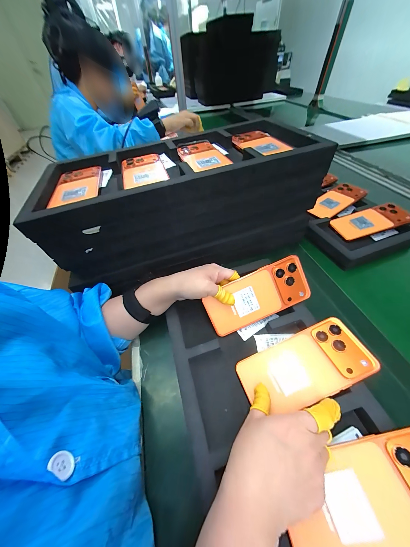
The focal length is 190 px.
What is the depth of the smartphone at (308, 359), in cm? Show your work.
Opposite edges: (247, 397), (360, 342)
Real size parallel to the image plane ≈ 16.7 cm
Size in the image = sqrt((360 - 247)^2 + (397 - 342)^2) = 126 px
Depth = focal length * real size / size in the image = 190 * 16.7 / 126 = 25.2 cm
